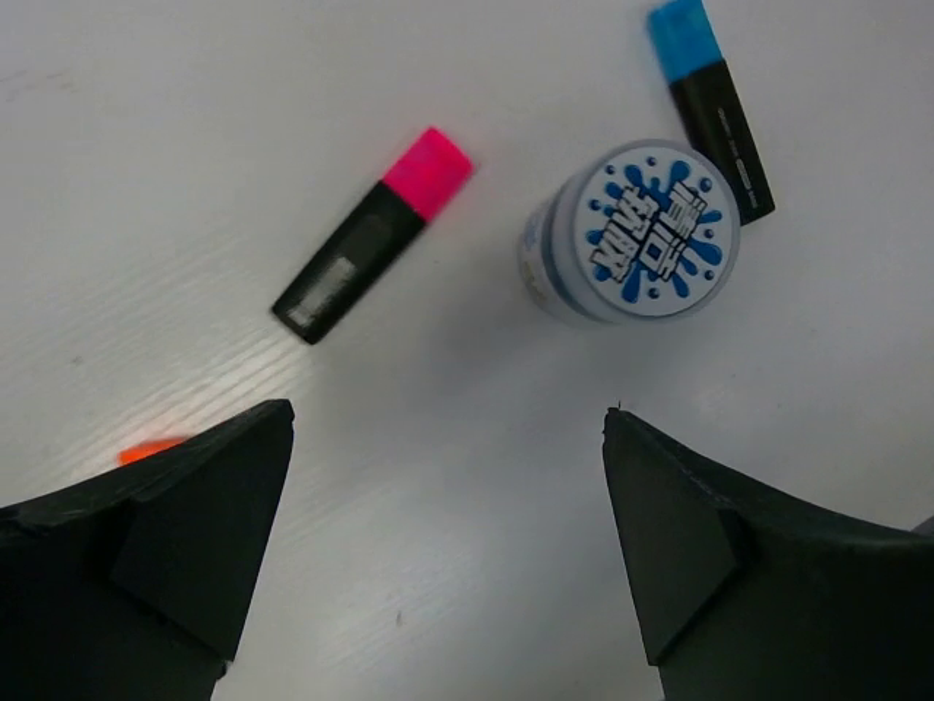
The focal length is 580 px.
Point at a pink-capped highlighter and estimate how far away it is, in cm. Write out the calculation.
Location: (416, 189)
Edges: (289, 326), (456, 146)
Apparent size = √((456 - 289)² + (326 - 146)²) = 246 px
Physical size ≈ 10.3 cm
Distance from the camera = focal length · physical size / apparent size = 580 · 10.3 / 246 = 24.3 cm
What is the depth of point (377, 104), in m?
0.250
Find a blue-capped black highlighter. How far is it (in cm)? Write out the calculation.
Location: (695, 69)
Edges: (683, 121), (739, 100)
Apparent size = √((739 - 683)² + (121 - 100)²) = 60 px
Physical size ≈ 2.6 cm
Distance from the camera = focal length · physical size / apparent size = 580 · 2.6 / 60 = 25.1 cm
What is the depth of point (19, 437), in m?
0.237
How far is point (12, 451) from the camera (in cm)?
23.7
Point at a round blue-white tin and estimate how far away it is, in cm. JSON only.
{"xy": [637, 237], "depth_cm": 19.7}
